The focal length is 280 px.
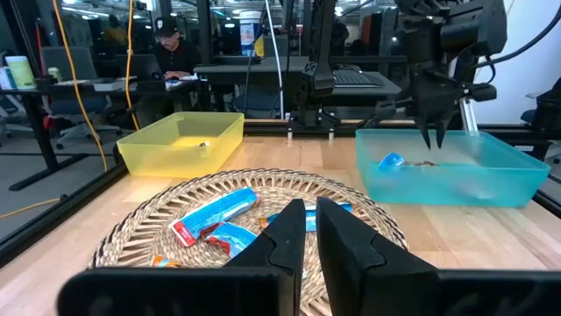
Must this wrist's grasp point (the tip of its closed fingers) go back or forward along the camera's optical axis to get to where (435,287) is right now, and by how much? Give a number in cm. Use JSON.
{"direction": "back", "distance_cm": 7.4}

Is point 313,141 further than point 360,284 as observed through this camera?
Yes

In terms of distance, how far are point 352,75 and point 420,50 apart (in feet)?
2.990

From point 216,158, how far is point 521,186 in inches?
19.96

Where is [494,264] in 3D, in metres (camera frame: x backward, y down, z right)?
(-0.323, 0.120, 0.244)

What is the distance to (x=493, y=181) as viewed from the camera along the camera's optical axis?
41.8 centimetres

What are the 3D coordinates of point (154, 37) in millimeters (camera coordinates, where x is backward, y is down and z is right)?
(-2233, -977, -1017)

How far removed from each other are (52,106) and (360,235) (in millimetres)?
3635

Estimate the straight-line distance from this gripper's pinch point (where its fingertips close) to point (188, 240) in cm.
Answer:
28.2

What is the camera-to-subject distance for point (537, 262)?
1.068ft

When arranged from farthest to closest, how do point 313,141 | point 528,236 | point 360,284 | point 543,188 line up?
point 313,141
point 543,188
point 528,236
point 360,284

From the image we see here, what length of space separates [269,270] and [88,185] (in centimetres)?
55.6

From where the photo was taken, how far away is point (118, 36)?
312.5cm

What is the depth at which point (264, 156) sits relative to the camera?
637 mm

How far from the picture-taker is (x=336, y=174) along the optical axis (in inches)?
21.66

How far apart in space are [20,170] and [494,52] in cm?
376.5

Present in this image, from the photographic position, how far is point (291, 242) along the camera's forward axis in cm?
6.8

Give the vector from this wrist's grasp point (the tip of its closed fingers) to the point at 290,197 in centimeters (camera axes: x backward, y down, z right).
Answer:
(-34.8, 4.1, 0.2)

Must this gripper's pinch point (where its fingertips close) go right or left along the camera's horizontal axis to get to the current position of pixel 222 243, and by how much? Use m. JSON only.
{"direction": "left", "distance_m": 0.082}

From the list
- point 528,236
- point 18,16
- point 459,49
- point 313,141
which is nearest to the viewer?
point 528,236

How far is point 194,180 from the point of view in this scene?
50.8 centimetres

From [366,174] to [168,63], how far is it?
2300 mm

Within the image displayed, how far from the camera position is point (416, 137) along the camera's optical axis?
60.4 centimetres

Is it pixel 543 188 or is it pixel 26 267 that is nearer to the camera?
pixel 26 267

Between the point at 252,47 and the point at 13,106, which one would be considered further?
the point at 13,106

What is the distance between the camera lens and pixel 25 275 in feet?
1.031

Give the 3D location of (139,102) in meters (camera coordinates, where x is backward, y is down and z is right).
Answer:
(-2.160, -0.447, -1.096)
